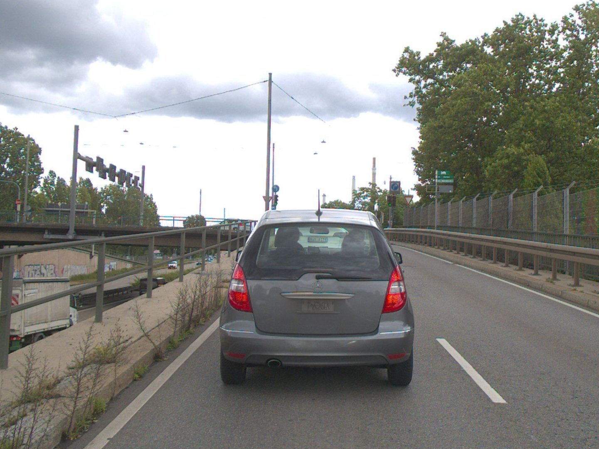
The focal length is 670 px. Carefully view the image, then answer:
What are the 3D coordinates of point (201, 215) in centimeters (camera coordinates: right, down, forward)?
(-813, -68, 5653)

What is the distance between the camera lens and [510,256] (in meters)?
21.0

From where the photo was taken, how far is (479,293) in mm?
13511

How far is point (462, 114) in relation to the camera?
3378 centimetres

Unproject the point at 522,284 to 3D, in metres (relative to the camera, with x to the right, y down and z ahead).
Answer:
(5.15, 1.33, 15.23)

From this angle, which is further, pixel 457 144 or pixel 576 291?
pixel 457 144

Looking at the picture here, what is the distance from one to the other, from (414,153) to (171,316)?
3584 cm

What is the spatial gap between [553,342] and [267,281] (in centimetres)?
434

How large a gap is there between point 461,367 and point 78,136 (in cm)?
5344

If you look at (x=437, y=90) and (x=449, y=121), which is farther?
(x=437, y=90)

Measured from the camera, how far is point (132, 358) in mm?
6603

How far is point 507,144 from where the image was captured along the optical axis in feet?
106

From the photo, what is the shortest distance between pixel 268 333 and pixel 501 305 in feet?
23.1

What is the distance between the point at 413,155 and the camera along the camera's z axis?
43310 millimetres

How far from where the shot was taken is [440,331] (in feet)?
29.5

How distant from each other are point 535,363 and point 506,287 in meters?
8.06

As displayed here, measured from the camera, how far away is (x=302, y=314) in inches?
227

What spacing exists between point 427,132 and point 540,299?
23.9m

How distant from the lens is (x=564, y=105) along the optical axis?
120 feet

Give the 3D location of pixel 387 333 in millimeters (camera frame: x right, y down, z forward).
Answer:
(749, 889, 5692)

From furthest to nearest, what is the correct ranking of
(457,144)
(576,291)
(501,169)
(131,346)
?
1. (457,144)
2. (501,169)
3. (576,291)
4. (131,346)

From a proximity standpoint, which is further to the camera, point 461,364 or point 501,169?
point 501,169

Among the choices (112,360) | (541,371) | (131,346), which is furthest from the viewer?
(131,346)
